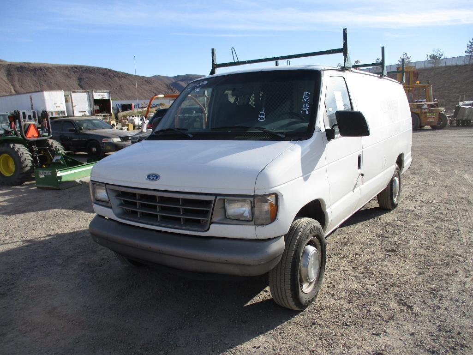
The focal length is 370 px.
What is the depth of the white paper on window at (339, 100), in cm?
398.0
